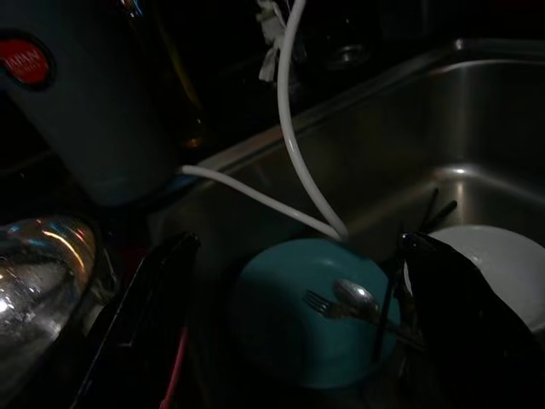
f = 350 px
The point at (317, 251) is at a depth of four hundred ninety-three millimetres.
Measured from the camera, the farther of the point at (370, 111) and the point at (40, 101) is the point at (370, 111).
Going straight from the point at (40, 101) to the point at (266, 296) covers three hundred twenty millimetres.
From where the picture was taken, the point at (228, 156) is about four hundred twenty-seven millimetres away.
The distance between the lens and the point at (385, 129) is four hundred eighty-eight millimetres.
The depth of the point at (272, 180) is four hundred forty-seven millimetres.
